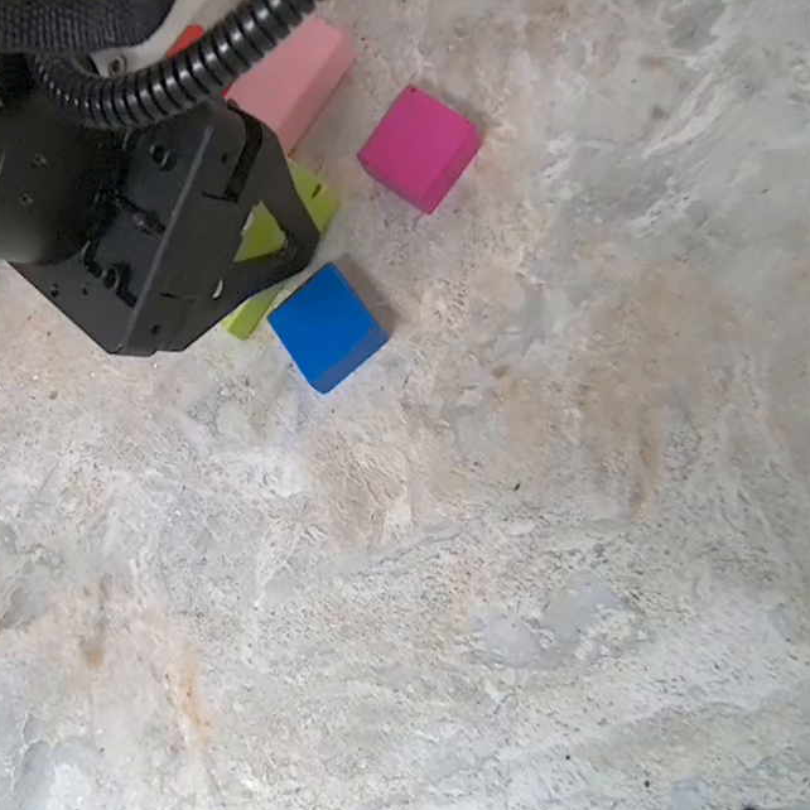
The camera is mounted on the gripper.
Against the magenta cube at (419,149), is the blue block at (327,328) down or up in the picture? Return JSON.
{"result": "down"}

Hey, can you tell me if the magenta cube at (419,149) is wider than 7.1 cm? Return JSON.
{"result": false}

